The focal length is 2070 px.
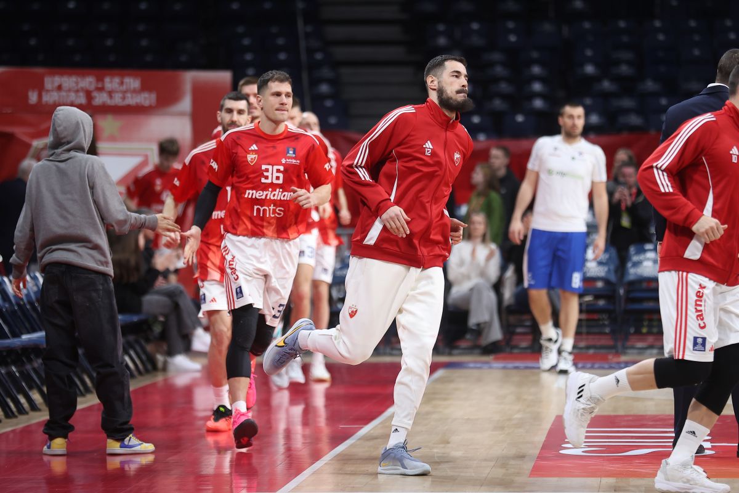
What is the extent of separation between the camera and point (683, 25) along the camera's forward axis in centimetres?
3212

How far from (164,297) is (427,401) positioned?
5286 mm

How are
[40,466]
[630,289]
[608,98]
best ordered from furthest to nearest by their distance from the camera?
1. [608,98]
2. [630,289]
3. [40,466]

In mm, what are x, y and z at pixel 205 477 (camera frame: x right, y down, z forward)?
(-783, 1108, 9922)

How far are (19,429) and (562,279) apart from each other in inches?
237

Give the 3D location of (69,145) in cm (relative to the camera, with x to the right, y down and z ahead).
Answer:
(-163, -55, 1123)

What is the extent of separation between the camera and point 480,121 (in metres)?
30.5

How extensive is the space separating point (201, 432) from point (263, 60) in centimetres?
2055

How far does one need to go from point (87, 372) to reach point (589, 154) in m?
4.68

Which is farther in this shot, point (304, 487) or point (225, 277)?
point (225, 277)

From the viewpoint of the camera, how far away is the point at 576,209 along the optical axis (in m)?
17.8

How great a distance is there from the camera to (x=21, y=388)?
14.7 m

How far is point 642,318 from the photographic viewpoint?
72.0 ft

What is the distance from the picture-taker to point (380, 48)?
34312mm

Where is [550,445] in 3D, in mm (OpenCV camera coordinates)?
(979, 1075, 11172)

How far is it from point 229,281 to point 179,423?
6.50 ft

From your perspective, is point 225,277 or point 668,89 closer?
point 225,277

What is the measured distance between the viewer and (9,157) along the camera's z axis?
24.0 meters

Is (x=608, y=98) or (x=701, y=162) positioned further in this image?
(x=608, y=98)

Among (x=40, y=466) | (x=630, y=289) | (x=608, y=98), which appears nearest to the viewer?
(x=40, y=466)

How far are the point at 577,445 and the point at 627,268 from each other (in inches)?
464

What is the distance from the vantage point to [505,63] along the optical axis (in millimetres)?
32281

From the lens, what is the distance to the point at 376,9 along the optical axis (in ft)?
116
